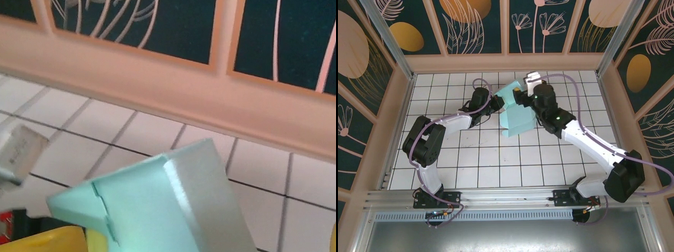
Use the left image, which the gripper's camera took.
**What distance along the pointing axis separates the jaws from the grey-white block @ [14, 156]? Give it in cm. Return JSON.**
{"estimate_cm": 11.5}

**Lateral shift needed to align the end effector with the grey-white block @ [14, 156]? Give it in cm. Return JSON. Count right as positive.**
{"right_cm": -13.6}

